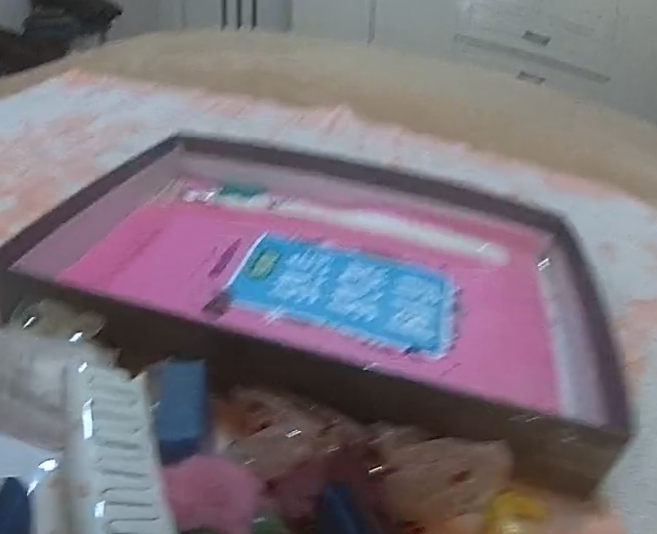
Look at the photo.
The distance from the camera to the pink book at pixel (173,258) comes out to twelve inches.
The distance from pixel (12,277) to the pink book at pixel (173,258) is four inches.
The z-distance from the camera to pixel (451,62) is sixty-one inches.
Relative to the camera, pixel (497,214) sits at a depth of fifteen inches.
